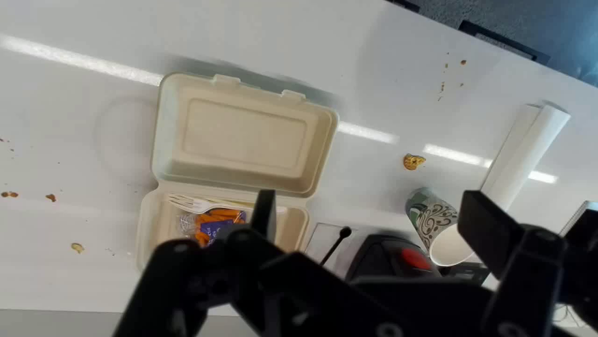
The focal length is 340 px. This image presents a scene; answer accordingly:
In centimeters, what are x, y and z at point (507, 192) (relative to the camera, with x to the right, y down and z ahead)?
(33.4, 3.8, 55.9)

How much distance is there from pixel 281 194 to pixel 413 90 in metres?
0.24

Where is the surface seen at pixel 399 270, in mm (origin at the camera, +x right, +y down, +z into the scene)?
(148, 154, 523)

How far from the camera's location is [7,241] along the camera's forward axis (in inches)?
18.73

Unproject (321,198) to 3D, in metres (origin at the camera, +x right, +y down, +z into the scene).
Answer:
(0.032, 0.047, 0.556)

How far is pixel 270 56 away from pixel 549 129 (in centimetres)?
42.1

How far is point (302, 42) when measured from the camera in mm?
436

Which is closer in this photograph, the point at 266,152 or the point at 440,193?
the point at 266,152

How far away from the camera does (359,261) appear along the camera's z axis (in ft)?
2.00

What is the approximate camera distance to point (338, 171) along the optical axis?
21.13 inches

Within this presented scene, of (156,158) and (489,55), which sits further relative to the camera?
(489,55)

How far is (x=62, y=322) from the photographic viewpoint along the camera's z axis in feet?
1.81

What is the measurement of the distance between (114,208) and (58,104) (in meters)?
0.16

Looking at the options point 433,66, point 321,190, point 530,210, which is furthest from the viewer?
point 530,210

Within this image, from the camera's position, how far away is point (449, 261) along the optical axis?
0.50m

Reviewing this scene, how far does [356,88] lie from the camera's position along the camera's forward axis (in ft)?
1.57

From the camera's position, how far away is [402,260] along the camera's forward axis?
1.763ft

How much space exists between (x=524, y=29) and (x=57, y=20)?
1.41 metres

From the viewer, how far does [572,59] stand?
4.308 feet

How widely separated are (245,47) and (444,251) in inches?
15.53

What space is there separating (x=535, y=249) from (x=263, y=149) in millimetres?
408

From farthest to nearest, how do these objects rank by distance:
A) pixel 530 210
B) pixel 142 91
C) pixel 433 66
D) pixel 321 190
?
pixel 530 210
pixel 321 190
pixel 433 66
pixel 142 91

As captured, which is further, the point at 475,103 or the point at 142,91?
the point at 475,103
